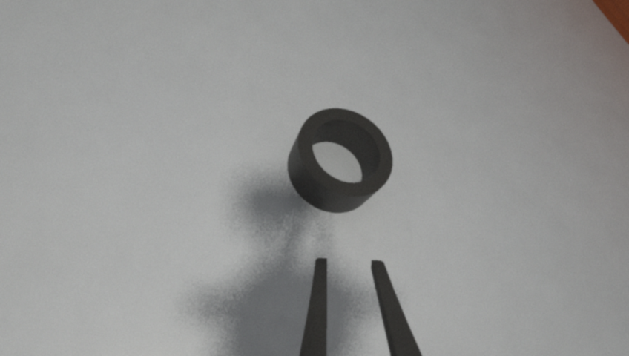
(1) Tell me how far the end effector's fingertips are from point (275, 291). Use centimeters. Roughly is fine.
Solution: 22
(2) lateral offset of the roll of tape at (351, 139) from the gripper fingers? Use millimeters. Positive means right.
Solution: +19
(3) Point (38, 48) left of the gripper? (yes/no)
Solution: Yes.
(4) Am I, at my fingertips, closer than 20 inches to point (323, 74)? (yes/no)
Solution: Yes.
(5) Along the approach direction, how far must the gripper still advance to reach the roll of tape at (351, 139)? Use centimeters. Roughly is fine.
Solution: 29
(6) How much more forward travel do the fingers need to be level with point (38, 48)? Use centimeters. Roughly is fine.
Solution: 26
